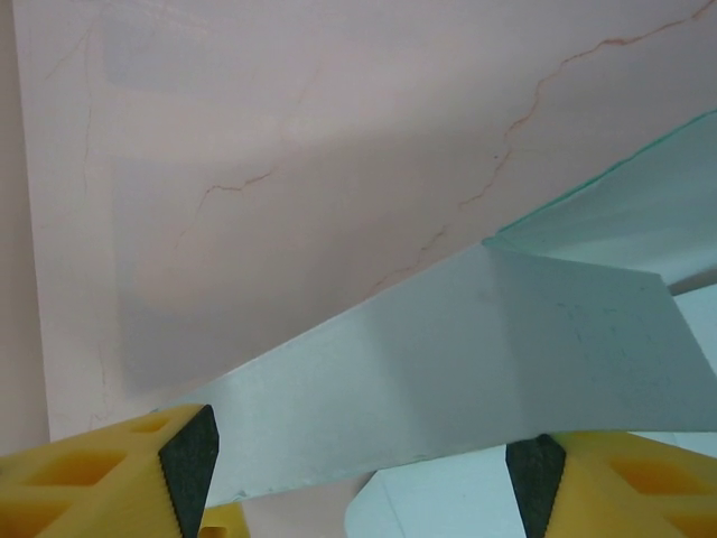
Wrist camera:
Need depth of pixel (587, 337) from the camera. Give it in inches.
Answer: 3.3 in.
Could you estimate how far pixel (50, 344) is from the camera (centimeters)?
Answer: 58.2 cm.
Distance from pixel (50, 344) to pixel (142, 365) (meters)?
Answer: 0.264 m.
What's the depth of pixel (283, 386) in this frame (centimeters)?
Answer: 11.7 cm.
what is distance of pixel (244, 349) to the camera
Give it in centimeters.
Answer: 31.1 cm.
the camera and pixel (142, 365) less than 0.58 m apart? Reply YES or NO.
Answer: YES.
